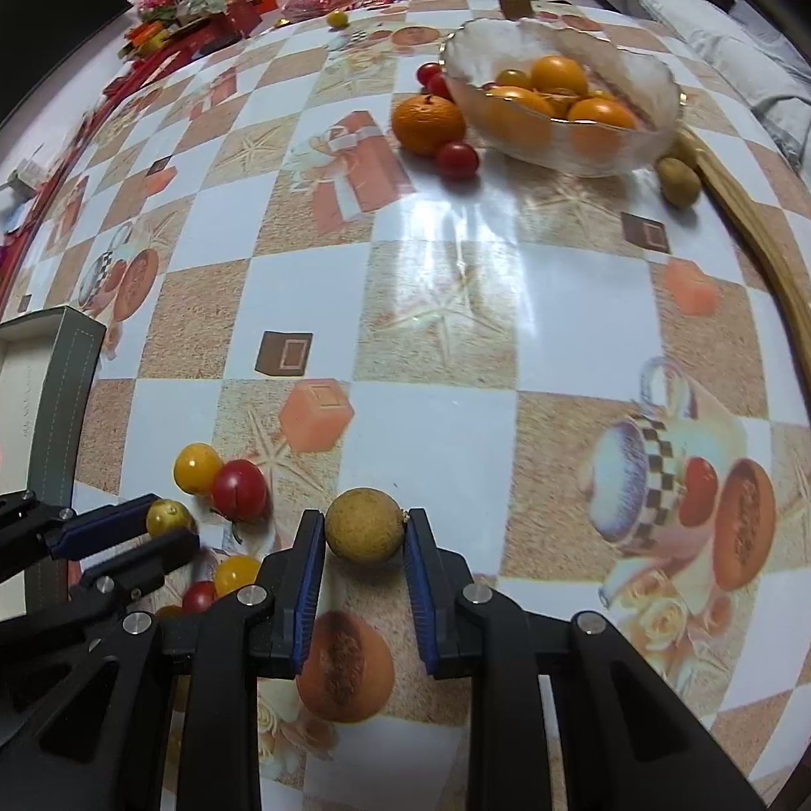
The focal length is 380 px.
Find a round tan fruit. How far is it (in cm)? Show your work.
Location: (364, 526)
Edge pixels: (324, 527), (403, 527)
Size in pixels = 403 - 324 = 79 px
Physical size ≈ 2.3 cm
Distance from the camera = focal length · physical size / size in pixels = 380 · 2.3 / 79 = 11.1 cm
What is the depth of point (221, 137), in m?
0.217
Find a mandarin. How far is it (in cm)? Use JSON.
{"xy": [428, 123], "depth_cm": 13.6}
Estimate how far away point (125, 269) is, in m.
0.214
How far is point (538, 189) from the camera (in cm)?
14.1
